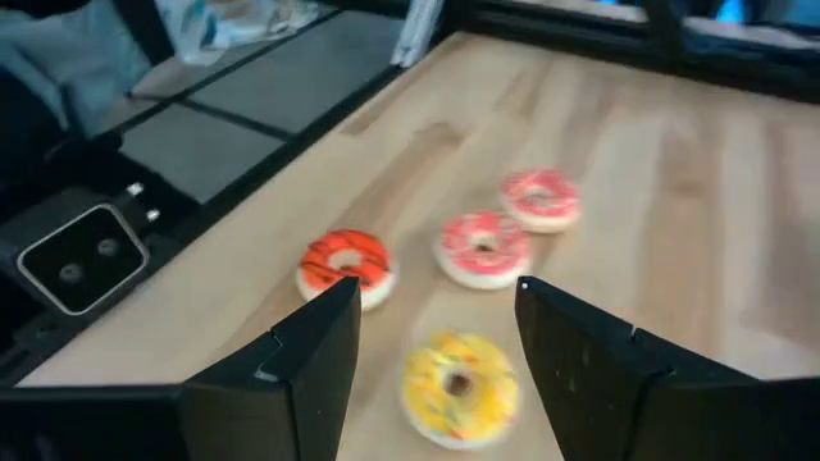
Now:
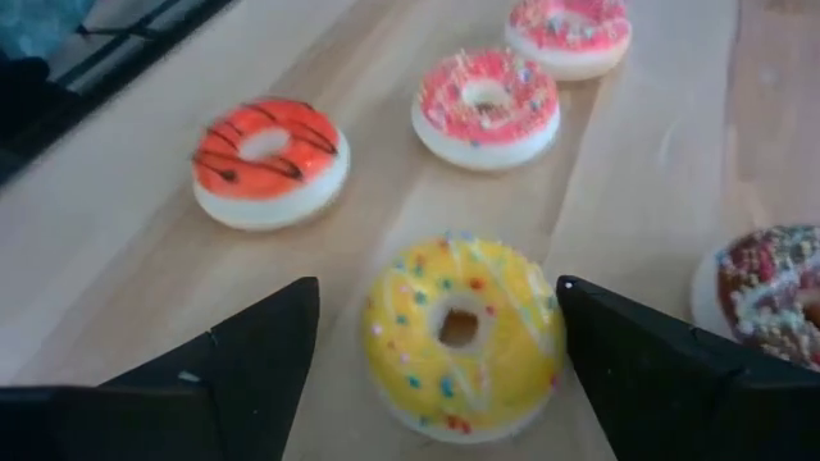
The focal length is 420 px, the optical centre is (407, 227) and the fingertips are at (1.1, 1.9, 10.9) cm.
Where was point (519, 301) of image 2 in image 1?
[494, 373]
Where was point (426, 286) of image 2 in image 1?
[442, 358]
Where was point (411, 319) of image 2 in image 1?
[432, 375]
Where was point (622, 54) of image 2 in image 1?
[573, 221]
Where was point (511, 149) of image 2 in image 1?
[497, 277]
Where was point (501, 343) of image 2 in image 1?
[483, 396]
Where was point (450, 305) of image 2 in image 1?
[455, 370]
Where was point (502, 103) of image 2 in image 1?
[494, 247]
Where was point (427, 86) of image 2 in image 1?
[447, 232]
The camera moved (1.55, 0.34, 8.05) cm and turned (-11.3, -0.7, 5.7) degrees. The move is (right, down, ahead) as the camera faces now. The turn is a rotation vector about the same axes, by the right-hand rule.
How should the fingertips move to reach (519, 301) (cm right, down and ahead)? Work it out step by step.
In image 1: (494, 373)
Lens distortion: small
Corrected for the turn = (494, 373) rotated by (11.3, 0.7, -5.7) degrees = (505, 276)
Shift in y = 276 - 301 = -25 px
Pixels from centre = 276 - 227 = 49 px
Depth = (focal length * move down - pixels from centre * move ahead) / shift = (420 * 0.34 - 49 * 8.05) / (-25) = (142.8 - 394.45) / (-25) = -251.65 / (-25) = 10.1 cm
Right of the camera = (x - centre x) * depth / focal length = (519 - 407) * 10.1 / 420 = 2.7 cm
Down from the camera = (y - centre y) * depth / focal length = (301 - 227) * 10.1 / 420 = 1.8 cm
From the fingertips = (right, down, depth) - fingertips = (2.7, 1.8, 10.1) - (1.1, 1.9, 10.9) = (1.6, -0.1, -0.8) cm
Between the fingers? yes
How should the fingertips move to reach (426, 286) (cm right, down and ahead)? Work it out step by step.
In image 1: (442, 358)
Lens distortion: small
Corrected for the turn = (442, 358) rotated by (11.3, 0.7, -5.7) degrees = (454, 267)
Shift in x = 454 - 426 = 28 px
Pixels from centre = 454 - 407 = 47 px
Depth = (focal length * move right - pixels from centre * move ahead) / shift = (420 * 1.55 - 47 * 8.05) / 28 = (651 - 378.35) / 28 = 272.65 / 28 = 9.7 cm
Right of the camera = (x - centre x) * depth / focal length = (426 - 407) * 9.7 / 420 = 0.4 cm
Down from the camera = (y - centre y) * depth / focal length = (286 - 227) * 9.7 / 420 = 1.4 cm
From the fingertips = (right, down, depth) - fingertips = (0.4, 1.4, 9.7) - (1.1, 1.9, 10.9) = (-0.7, -0.5, -1.2) cm
Between the fingers? yes
